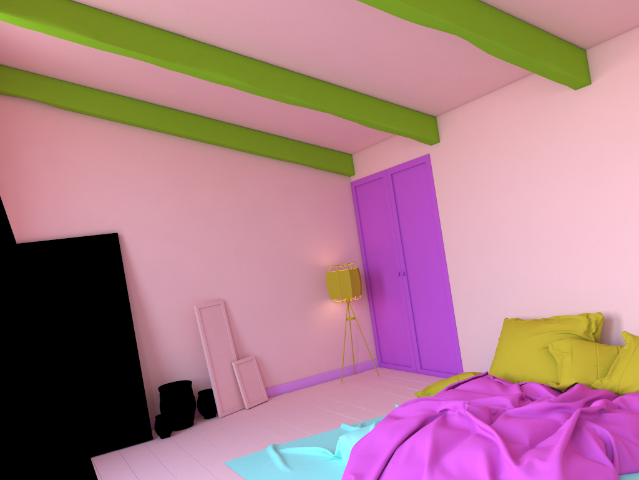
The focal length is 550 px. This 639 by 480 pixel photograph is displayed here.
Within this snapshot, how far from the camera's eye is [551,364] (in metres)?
4.44

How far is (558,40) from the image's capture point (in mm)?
4311

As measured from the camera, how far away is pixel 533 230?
16.8 ft

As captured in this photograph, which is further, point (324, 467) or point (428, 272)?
point (428, 272)

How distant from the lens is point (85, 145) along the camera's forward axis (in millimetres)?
6059

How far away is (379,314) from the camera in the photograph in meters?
7.48

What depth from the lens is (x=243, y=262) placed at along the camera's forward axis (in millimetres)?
6816

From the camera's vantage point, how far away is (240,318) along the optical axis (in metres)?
6.73

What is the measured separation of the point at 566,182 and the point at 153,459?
4424 millimetres

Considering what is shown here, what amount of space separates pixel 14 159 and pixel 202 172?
1.98 meters

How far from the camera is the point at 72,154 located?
5987 mm

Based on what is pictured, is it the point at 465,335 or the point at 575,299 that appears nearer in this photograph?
the point at 575,299

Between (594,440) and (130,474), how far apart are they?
3.70 metres

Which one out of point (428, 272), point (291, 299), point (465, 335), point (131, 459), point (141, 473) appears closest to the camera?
point (141, 473)

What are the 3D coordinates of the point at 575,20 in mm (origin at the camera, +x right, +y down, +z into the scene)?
(1885, -1661, 4072)

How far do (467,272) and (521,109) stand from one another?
177cm

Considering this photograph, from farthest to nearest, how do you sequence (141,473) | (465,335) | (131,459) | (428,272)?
(428,272), (465,335), (131,459), (141,473)

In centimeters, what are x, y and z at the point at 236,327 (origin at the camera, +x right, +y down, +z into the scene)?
(-101, 98, 669)

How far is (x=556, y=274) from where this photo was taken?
4.96 meters

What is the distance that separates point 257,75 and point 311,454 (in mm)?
3345

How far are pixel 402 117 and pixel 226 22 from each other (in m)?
2.16

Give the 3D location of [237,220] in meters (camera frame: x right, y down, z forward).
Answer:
(-1.01, -0.32, 6.83)
